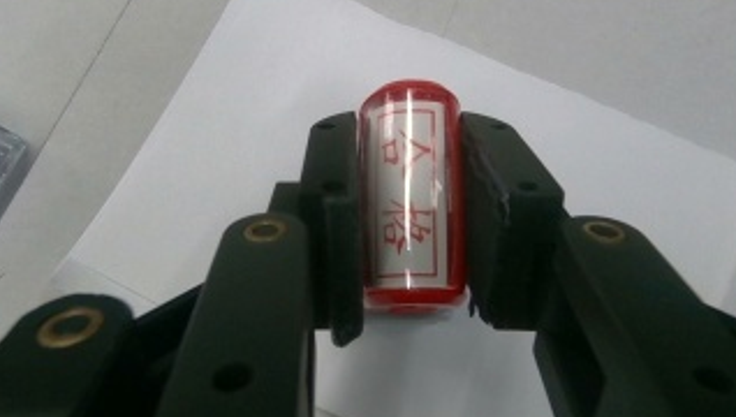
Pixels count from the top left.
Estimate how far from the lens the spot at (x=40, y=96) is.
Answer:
About 14.4 centimetres.
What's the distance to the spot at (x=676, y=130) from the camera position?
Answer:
About 14.1 centimetres.
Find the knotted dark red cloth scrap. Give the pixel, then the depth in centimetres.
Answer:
I don't see any knotted dark red cloth scrap in this image.
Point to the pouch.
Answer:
I can't tell, because I don't see any pouch.
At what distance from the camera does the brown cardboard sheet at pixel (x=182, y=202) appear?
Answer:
I can't tell, because I don't see any brown cardboard sheet.
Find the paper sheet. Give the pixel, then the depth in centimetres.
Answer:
(x=577, y=161), 13.8 centimetres
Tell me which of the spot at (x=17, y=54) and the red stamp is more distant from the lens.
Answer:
The spot at (x=17, y=54).
